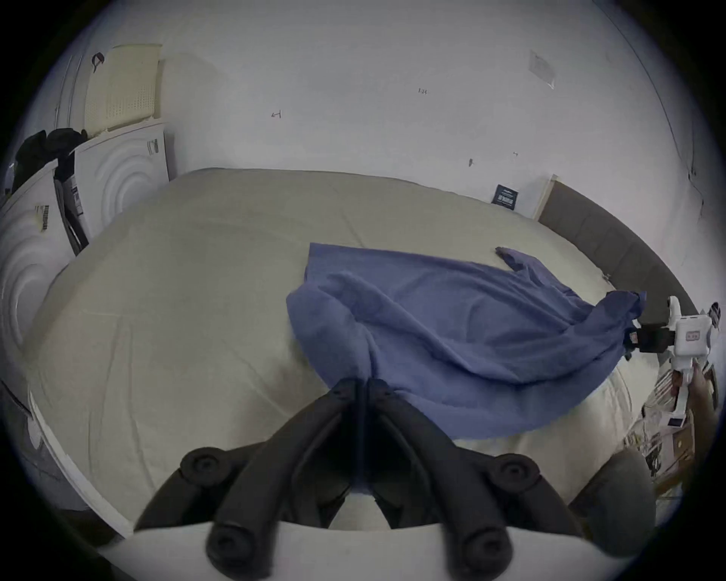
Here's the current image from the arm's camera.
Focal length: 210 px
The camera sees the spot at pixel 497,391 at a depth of 7.5 inches.
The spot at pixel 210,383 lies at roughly 6.6 inches from the camera.
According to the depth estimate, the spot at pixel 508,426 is 6.3 inches from the camera.
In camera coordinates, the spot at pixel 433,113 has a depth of 29.6 inches.
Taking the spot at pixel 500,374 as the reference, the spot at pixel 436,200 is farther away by 22.0 inches.
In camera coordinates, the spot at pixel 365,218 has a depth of 18.8 inches.
